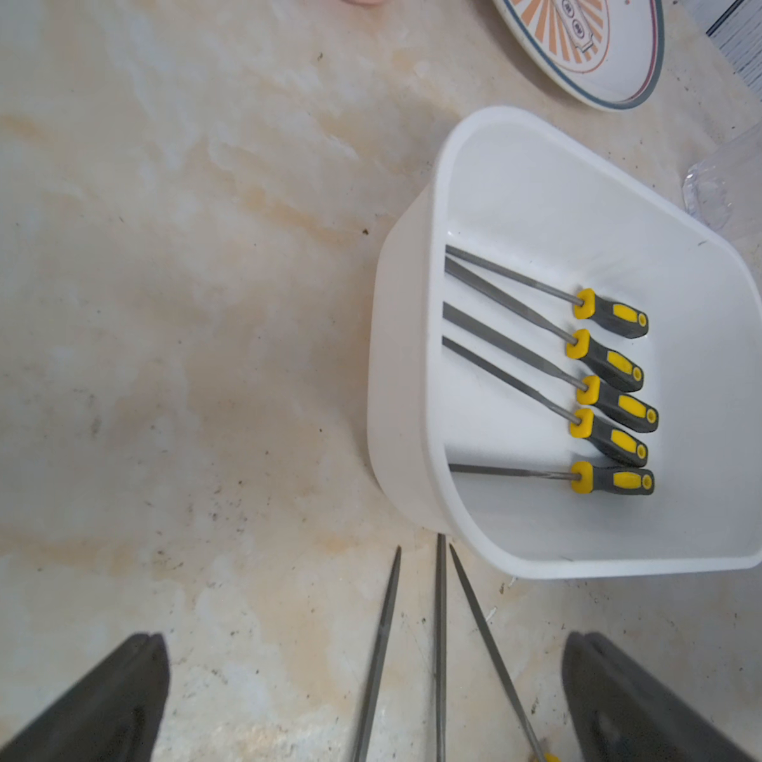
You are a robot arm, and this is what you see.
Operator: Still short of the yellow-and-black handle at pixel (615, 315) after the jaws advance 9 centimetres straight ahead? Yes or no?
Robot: Yes.
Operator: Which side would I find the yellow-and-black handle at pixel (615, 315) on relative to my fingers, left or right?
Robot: right
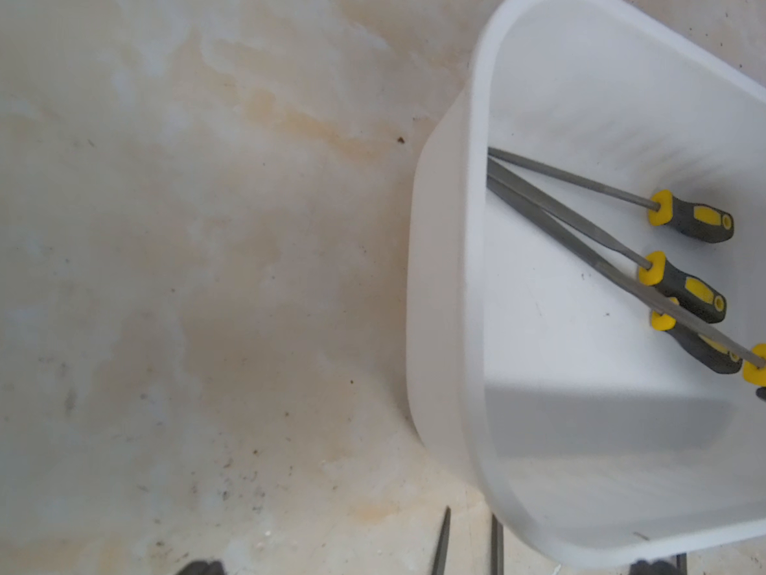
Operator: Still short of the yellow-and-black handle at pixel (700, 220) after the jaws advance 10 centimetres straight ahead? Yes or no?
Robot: Yes.
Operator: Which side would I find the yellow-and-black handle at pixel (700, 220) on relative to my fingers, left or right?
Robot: right
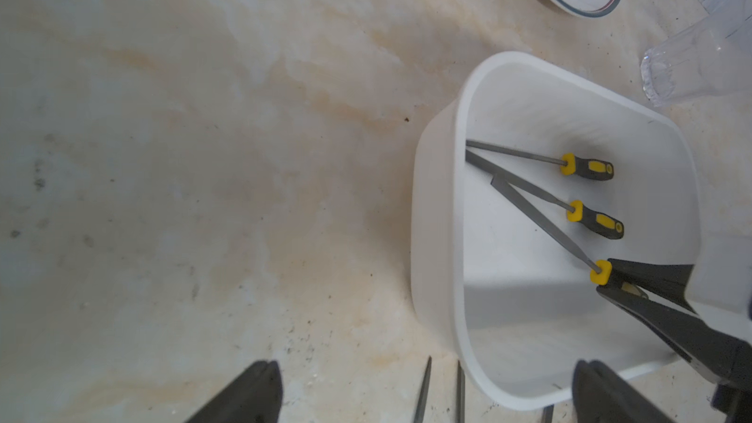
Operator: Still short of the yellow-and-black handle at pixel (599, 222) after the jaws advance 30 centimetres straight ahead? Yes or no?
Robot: No.
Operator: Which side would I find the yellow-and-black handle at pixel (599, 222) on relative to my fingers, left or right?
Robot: right
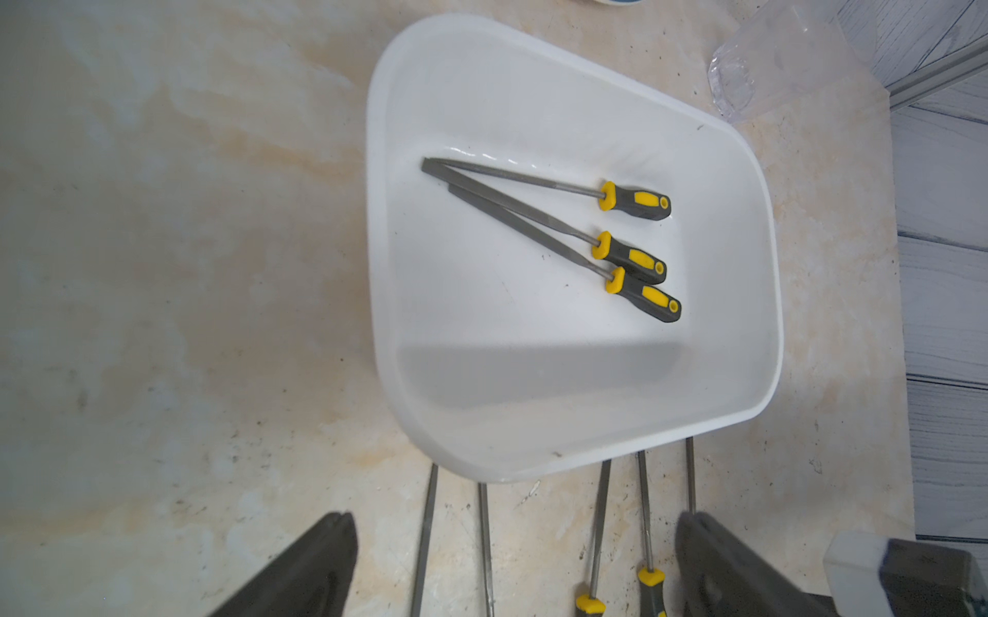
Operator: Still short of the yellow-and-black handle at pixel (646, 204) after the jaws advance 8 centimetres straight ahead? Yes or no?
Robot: Yes.
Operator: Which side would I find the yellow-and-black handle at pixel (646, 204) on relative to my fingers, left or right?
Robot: right
